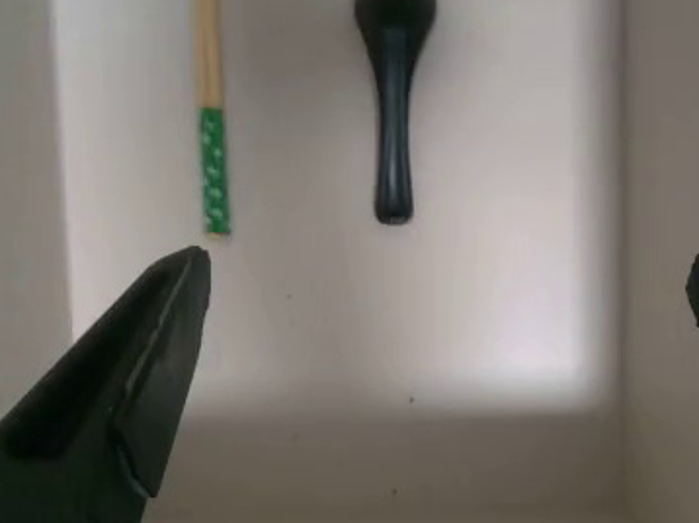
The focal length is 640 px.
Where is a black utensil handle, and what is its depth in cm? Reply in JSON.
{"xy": [395, 192], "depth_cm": 35.8}
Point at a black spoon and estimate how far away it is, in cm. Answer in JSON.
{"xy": [395, 2], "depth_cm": 34.1}
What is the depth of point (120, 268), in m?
0.374
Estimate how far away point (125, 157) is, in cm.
36.5
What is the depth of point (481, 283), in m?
0.378
